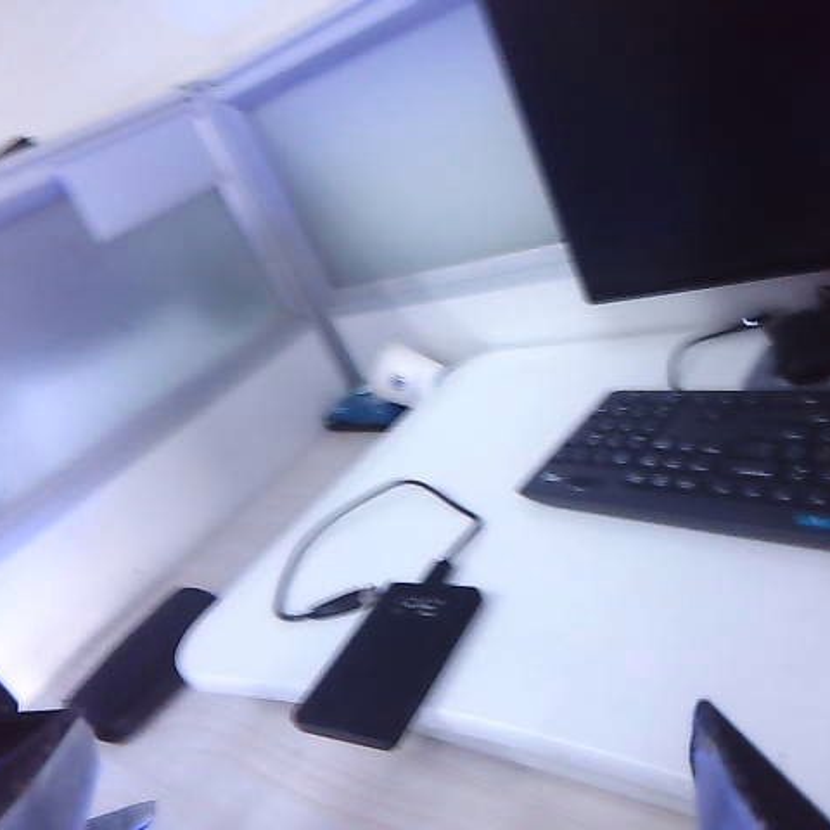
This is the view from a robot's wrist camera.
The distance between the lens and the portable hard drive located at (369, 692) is 19in.
